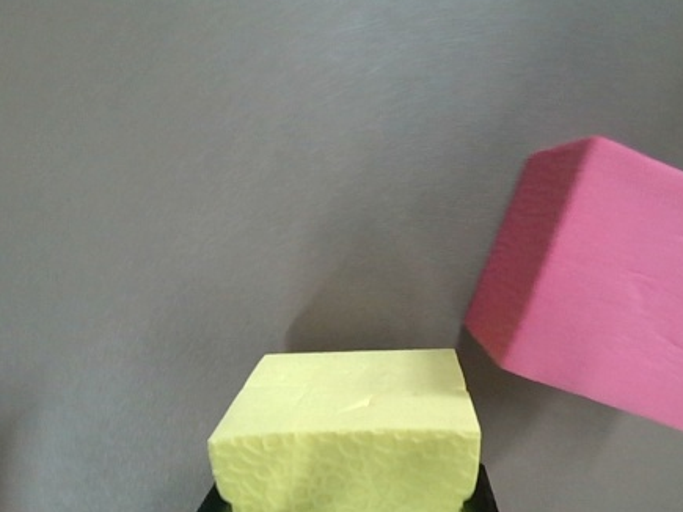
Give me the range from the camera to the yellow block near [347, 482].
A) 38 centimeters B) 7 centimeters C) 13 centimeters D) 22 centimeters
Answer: C
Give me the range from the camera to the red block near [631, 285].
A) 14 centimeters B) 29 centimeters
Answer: A
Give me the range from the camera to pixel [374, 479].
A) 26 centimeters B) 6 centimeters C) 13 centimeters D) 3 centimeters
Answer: C
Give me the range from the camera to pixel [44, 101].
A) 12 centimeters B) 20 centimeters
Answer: B
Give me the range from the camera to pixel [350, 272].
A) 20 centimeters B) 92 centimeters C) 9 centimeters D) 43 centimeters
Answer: A
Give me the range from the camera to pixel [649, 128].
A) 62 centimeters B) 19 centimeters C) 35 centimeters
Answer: B
